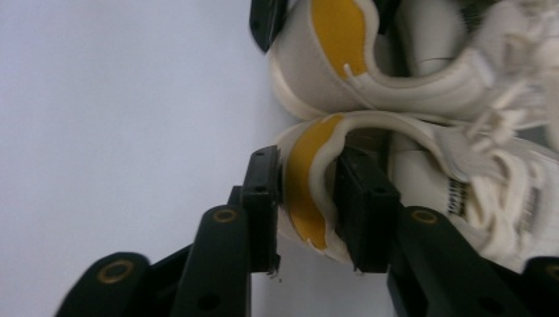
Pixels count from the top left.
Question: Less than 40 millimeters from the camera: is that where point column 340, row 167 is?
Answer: no

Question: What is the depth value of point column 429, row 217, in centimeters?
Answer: Roughly 6.8 centimeters from the viewpoint.

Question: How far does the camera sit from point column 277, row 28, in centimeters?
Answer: Its depth is about 11.0 centimeters.

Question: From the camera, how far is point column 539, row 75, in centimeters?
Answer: Around 7.4 centimeters.

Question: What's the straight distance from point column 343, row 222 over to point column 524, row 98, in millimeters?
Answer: Somewhere around 60 millimeters.

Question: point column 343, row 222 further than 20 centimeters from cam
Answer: no

